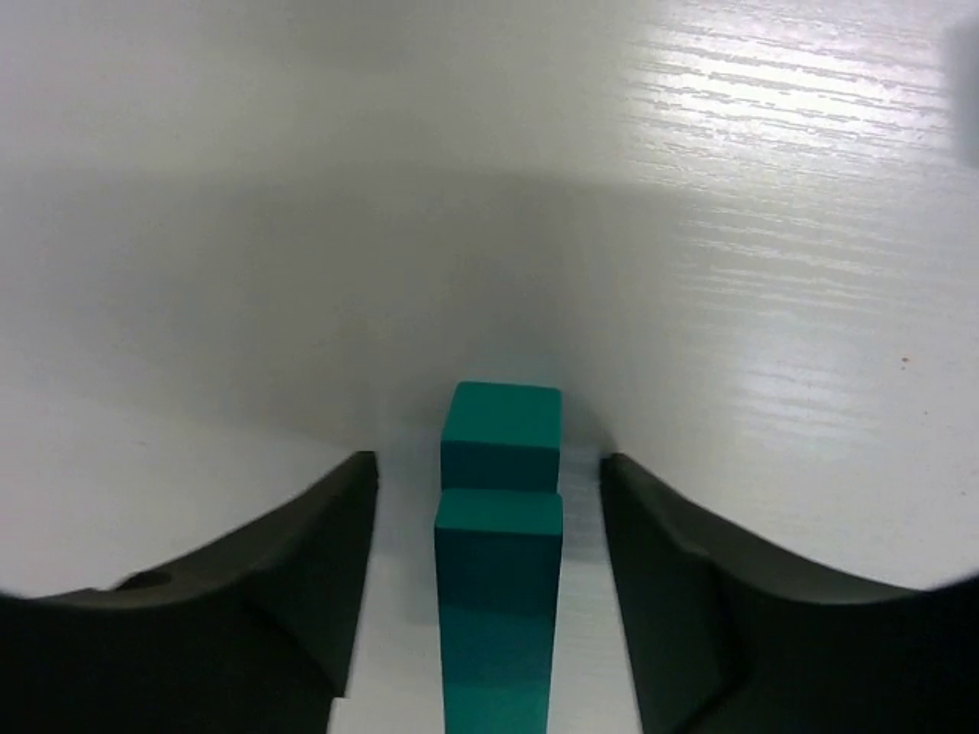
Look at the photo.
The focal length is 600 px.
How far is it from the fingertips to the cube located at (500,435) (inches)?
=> 1.1 inches
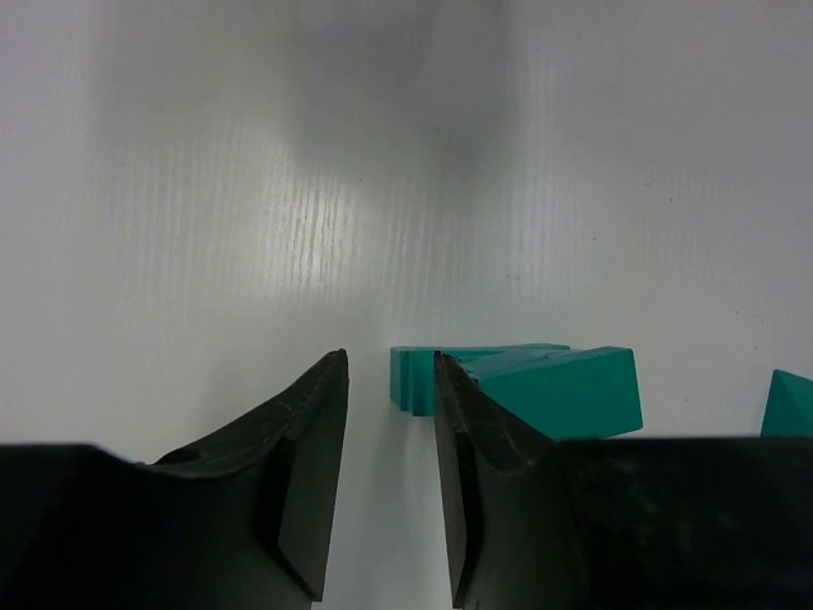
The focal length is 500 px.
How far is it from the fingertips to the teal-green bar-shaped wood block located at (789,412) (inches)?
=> 9.0 inches
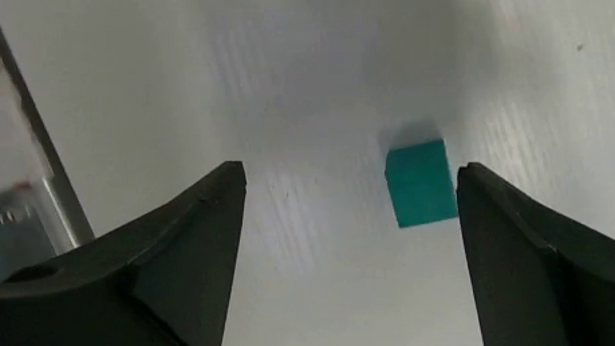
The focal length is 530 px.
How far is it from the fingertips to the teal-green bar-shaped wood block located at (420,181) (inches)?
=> 2.9 inches
